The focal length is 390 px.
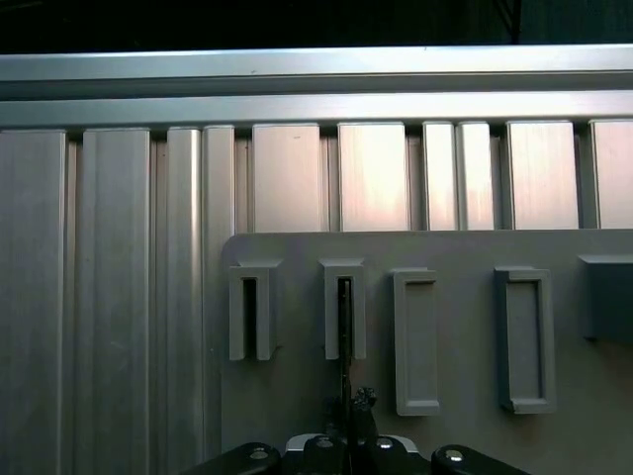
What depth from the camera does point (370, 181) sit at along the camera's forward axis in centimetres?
17.9

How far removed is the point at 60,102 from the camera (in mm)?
180

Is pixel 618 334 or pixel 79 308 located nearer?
pixel 618 334

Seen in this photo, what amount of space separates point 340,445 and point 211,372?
0.286 ft

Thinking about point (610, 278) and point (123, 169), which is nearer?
point (610, 278)

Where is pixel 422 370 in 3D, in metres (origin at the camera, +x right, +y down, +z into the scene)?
(0.044, 0.052, 0.160)

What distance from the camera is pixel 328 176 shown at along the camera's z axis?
0.18m

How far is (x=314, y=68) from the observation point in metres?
0.18

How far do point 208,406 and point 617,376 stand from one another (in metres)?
0.18

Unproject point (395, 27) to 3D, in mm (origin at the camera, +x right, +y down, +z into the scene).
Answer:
(211, -570, 1029)

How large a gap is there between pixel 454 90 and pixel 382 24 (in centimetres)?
99.2

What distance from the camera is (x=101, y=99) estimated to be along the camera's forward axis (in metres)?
0.18

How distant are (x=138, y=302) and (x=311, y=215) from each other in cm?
8.7

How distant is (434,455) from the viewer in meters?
0.10

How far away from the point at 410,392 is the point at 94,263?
0.15m

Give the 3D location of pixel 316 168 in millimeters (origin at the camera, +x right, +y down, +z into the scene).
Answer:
(0, -34, 180)

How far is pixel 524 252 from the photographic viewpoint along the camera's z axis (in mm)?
172

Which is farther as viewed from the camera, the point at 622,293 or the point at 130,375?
the point at 130,375

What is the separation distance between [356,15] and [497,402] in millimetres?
1093

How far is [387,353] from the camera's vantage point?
0.17 m

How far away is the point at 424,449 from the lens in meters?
0.17
